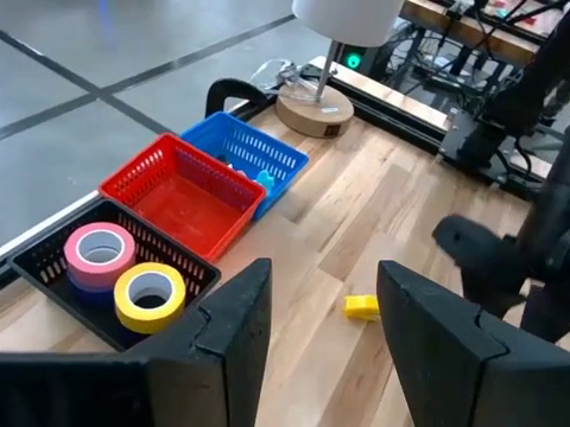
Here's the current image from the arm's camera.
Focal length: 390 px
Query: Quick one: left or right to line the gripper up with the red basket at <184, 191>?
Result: left
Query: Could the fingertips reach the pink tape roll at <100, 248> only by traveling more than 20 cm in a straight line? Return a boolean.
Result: true
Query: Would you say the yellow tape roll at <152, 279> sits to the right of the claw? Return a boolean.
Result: false
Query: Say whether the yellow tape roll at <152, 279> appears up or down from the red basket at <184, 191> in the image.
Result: down
